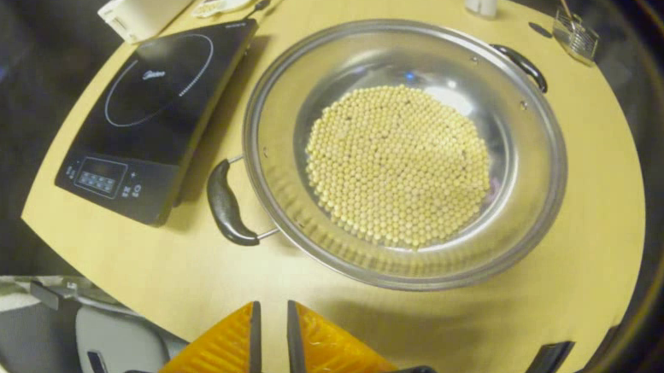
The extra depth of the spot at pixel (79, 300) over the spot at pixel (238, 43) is 14 inches.
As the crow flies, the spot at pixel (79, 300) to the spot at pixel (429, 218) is 51 inches.
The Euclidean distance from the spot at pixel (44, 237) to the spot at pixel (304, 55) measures 24 inches.
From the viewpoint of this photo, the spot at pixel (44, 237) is 12 inches away.
